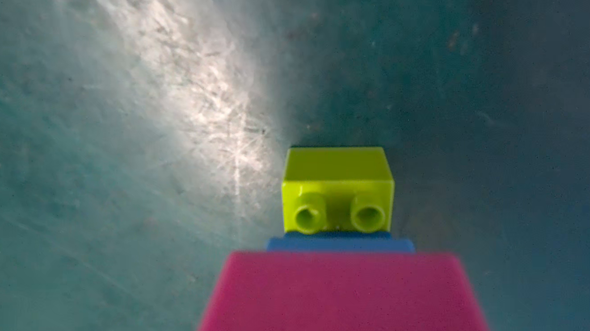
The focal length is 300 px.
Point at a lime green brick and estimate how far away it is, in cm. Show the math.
Location: (339, 182)
Opposite edges: (281, 190), (393, 190)
Span in the image = 393 - 281 = 112 px
Actual span ≈ 3.1 cm
Distance from the camera = focal length × actual span / span in the image = 300 × 3.1 / 112 = 8.3 cm
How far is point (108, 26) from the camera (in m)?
0.082
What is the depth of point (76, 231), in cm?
10.9
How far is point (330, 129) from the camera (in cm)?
9.8
